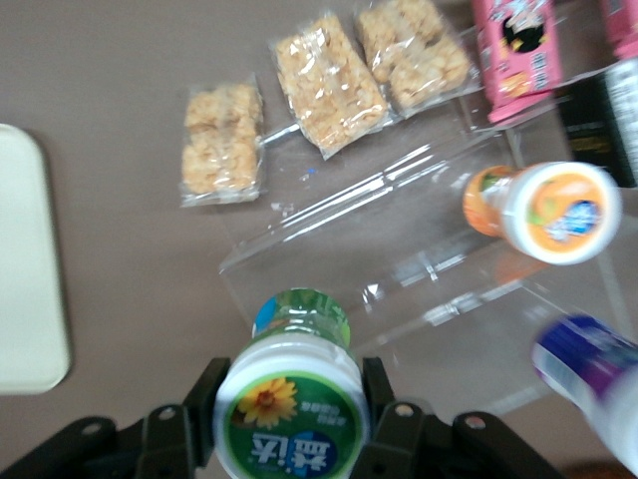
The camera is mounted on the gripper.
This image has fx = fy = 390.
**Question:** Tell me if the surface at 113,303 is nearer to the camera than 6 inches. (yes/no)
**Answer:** no

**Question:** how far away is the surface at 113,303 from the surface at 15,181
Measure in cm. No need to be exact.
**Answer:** 15 centimetres

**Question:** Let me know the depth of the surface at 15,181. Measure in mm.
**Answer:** 367 millimetres

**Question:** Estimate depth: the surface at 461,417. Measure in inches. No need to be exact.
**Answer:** 4 inches

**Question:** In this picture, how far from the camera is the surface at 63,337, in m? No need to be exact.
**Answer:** 0.39 metres

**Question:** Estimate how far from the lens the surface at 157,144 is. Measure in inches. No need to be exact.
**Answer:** 14 inches

